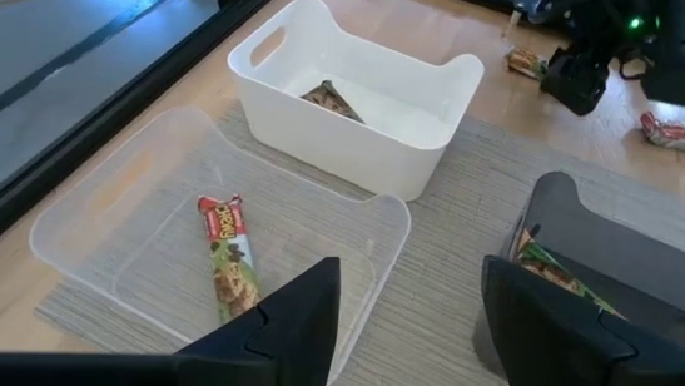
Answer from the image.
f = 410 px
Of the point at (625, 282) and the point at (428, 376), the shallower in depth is the point at (428, 376).
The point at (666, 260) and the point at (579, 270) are 0.062 metres apart.
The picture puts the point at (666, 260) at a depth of 0.294 metres.
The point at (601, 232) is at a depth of 0.306 metres.
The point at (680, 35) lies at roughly 0.289 metres from the camera.
